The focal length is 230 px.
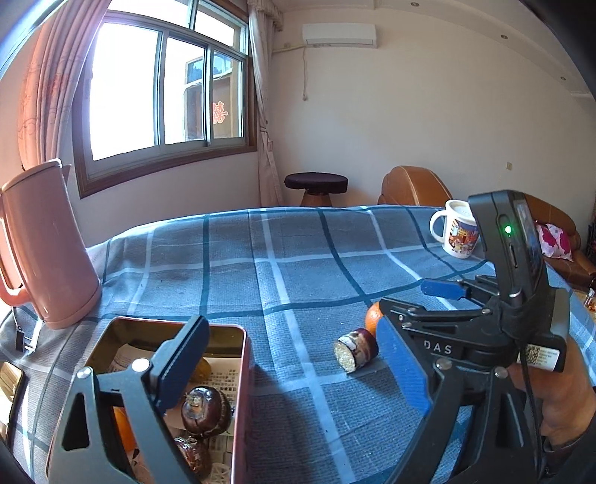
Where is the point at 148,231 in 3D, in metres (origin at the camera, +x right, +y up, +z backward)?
(-0.258, 0.043, -0.351)

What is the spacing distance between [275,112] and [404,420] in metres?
2.725

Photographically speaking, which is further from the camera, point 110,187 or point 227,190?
point 227,190

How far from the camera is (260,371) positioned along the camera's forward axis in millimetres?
193

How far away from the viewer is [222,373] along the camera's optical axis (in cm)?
18.5

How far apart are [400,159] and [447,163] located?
1.838 feet

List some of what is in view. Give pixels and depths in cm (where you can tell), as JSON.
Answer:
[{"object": "pink tin", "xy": [243, 357]}, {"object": "brown armchair", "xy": [413, 186], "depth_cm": 118.8}, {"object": "dark stool", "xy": [315, 184], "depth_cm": 194.9}]

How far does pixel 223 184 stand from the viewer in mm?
1784

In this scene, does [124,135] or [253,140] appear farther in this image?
[253,140]

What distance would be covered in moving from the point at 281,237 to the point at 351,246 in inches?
4.86

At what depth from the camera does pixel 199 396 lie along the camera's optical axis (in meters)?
0.134

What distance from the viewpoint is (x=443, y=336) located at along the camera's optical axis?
0.109m

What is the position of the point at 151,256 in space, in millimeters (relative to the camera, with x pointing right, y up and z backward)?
(-233, -2, -328)

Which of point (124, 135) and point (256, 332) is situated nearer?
point (256, 332)

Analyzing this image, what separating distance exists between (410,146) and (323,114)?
3.227 ft

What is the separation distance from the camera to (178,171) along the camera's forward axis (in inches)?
49.88

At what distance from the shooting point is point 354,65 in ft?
5.631

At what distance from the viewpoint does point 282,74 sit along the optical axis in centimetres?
196.1
